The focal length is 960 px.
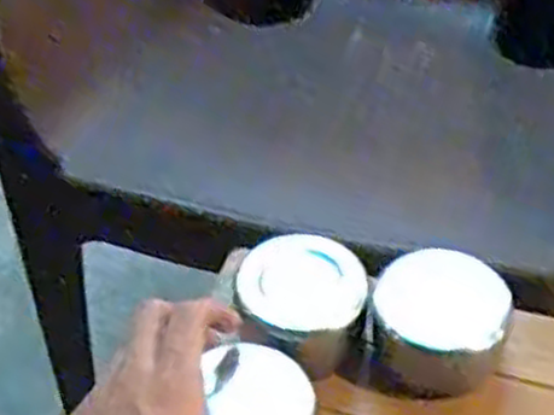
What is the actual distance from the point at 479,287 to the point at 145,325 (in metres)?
0.20

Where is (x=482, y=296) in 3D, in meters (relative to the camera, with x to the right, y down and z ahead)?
(0.122, 0.054, 0.566)

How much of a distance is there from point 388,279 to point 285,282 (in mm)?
62

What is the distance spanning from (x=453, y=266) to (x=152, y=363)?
19.4cm

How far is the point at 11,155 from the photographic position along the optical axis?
811 millimetres

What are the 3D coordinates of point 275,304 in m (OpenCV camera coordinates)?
(-0.001, 0.059, 0.574)

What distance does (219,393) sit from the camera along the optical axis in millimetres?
553

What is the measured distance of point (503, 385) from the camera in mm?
582

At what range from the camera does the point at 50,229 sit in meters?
0.85

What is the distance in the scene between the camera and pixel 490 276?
570mm

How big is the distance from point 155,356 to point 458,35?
450 millimetres

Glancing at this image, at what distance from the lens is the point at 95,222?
84.3 cm

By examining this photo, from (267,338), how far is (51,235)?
0.35 m

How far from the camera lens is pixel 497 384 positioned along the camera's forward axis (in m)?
0.58

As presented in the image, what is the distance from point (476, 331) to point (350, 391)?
8.4cm

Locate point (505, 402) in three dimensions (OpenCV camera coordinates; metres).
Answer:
(0.140, 0.120, 0.576)

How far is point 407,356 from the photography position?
58.0cm

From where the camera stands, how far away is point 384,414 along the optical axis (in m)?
0.57
